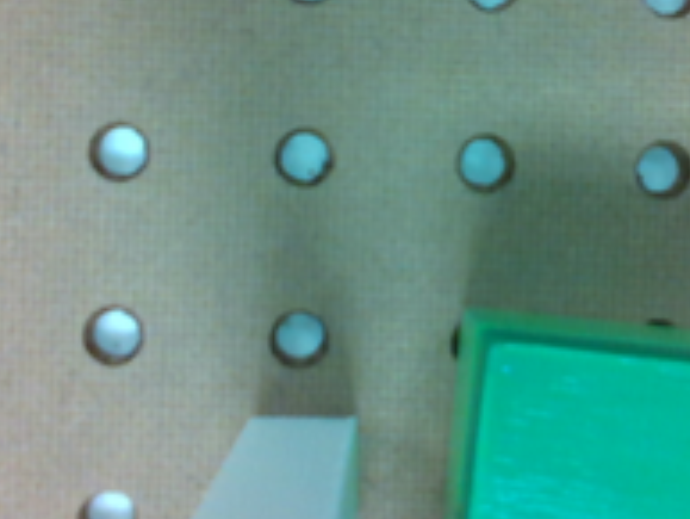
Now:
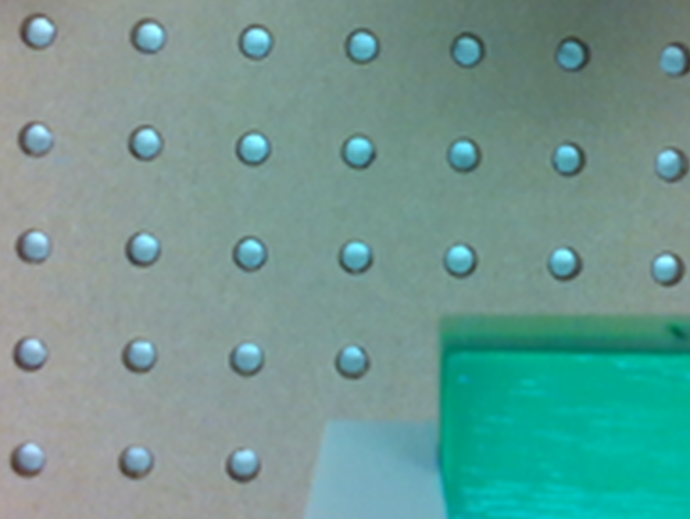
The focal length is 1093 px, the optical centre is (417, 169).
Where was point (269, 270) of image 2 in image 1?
[148, 363]
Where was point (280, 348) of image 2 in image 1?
[167, 499]
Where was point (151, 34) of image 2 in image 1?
out of view
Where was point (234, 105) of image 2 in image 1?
[84, 77]
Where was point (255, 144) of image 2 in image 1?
[124, 146]
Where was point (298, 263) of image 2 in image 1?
[198, 350]
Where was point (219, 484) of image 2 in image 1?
out of view
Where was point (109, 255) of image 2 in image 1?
out of view
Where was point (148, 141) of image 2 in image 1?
out of view
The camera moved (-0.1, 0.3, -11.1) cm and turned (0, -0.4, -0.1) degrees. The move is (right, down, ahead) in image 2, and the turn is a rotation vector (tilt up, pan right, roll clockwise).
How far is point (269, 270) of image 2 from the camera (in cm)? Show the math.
Match in image 1: (148, 363)
Lens distortion: small
Corrected for the turn = (148, 363) rotated by (0, 0.4, 0.1) degrees = (156, 362)
Parallax in x = 156 - 269 = -113 px
Pixels from centre = 156 - 417 = -261 px
Depth = (focal length * move right - pixels from centre * move ahead) / parallax = (1093 * (-0.1) - (-261) * (-11.1)) / (-113) = (-109.3 - 2897.1) / (-113) = -3006.4 / (-113) = 26.6 cm
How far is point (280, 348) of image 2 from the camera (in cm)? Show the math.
Match in image 1: (167, 499)
Lens distortion: small
Corrected for the turn = (167, 499) rotated by (0, 0.4, 0.1) degrees = (174, 498)
Parallax in y = 498 - 348 = 150 px
Pixels from centre = 498 - 169 = 329 px
Depth = (focal length * move down - pixels from centre * move ahead) / parallax = (1093 * 0.3 - 329 * (-11.1)) / 150 = (327.9 - (-3651.9)) / 150 = 3979.8 / 150 = 26.5 cm
